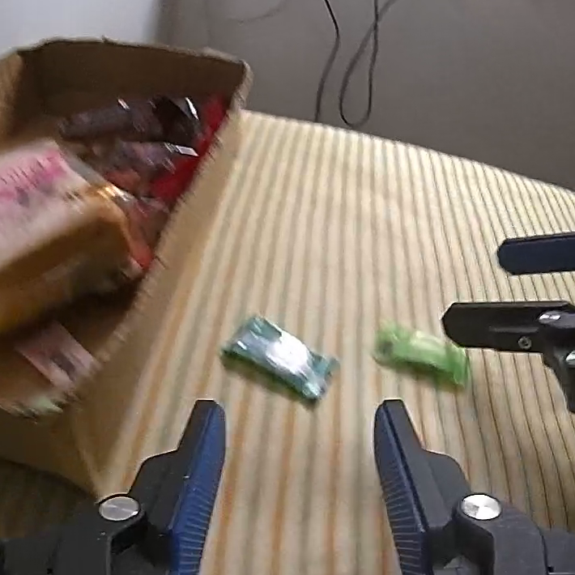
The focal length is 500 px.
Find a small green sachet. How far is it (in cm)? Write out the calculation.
Pixel: (261, 345)
Endpoints: (236, 332), (328, 381)
Apparent span = √((328 - 236)² + (381 - 332)²) = 104 px
Physical span ≈ 4.5 cm
Depth = focal length · physical span / apparent span = 500 · 4.5 / 104 = 21.6 cm
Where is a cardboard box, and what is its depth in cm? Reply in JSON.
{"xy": [127, 70], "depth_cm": 30.2}
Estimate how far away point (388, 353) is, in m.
0.23
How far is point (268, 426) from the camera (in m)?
0.19
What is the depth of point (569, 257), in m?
0.20
